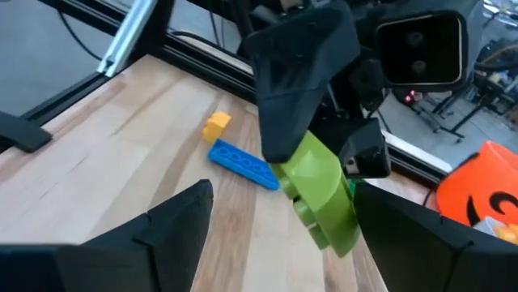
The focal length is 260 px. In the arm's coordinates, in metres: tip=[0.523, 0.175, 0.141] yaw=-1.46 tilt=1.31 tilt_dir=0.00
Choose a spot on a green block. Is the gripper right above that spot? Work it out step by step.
Green block: at (320, 195)
Going straight down, the gripper lands at: (284, 192)
Offset right in the picture ≈ 0.007 m
Offset up in the picture ≈ -0.010 m
Picture right, in the arm's axes = (cos(yaw), sin(yaw)) = (cos(-1.46), sin(-1.46)) = (0.111, -0.994)
Picture up, in the arm's axes = (-sin(yaw), cos(yaw)) = (0.994, 0.111)
Move = offset right · picture right + offset up · picture up = 0.007 · (0.111, -0.994) + (-0.010) · (0.994, 0.111) = (-0.009, -0.008) m
Target = tip + move = (0.523, 0.175) + (-0.009, -0.008) = (0.514, 0.167) m
Distance to move = √((-0.009)² + (-0.008)²) = 0.012 m
Lined up (within 0.02 m)? 0.012 < 0.02, so yes
